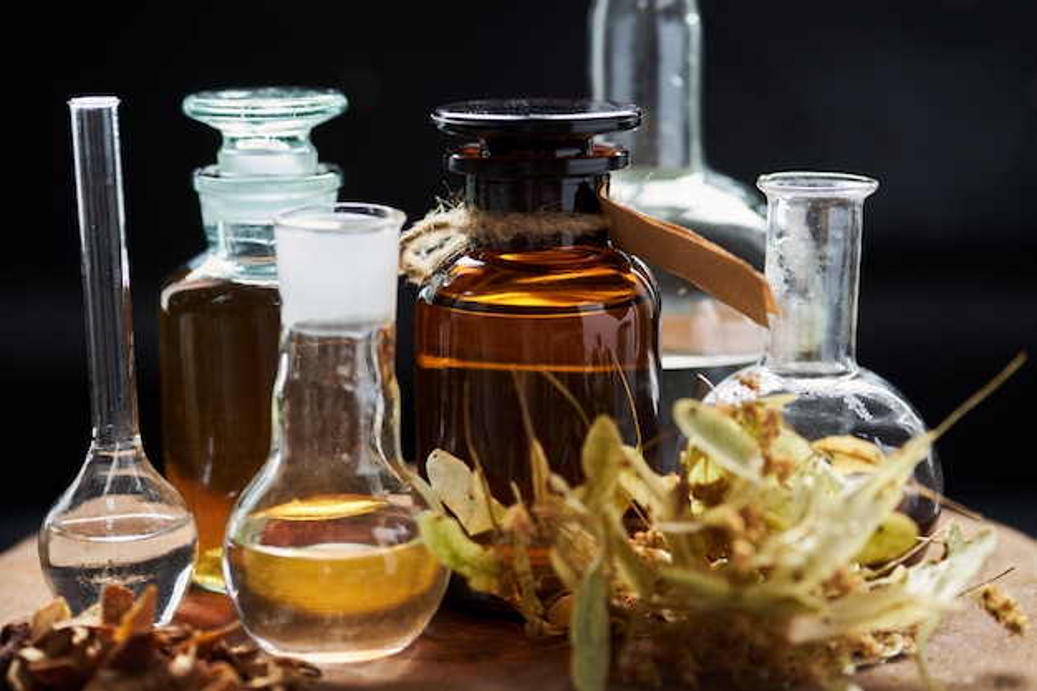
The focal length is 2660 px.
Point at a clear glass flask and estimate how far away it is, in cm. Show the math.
Location: (113, 464)
Endpoints: (93, 96), (158, 618)
Size in pixels = √((158 − 93)² + (618 − 96)²) = 526 px
Physical size ≈ 14.2 cm
Distance = focal length × physical size / size in pixels = 2660 × 14.2 / 526 = 71.8 cm
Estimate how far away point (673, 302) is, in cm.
85.8
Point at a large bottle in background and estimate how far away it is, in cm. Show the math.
Location: (234, 297)
Endpoints: (194, 580), (269, 88)
Size in pixels = √((269 − 194)² + (580 − 88)²) = 498 px
Physical size ≈ 14.0 cm
Distance = focal length × physical size / size in pixels = 2660 × 14.0 / 498 = 74.8 cm
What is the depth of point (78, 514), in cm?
71.7
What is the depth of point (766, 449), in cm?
66.3
